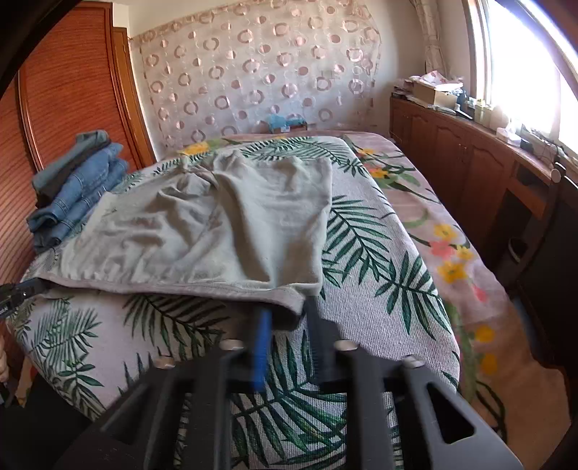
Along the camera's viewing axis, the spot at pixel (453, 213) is 1.070 m out.
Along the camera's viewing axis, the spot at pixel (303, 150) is 0.362 m out.
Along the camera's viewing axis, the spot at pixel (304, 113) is 1.733 m out.
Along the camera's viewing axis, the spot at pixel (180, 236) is 0.201 m out.
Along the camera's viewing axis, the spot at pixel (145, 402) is 0.050 m out.
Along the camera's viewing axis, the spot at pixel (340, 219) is 0.204 m out.
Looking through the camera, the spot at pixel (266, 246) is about 0.178 m away.
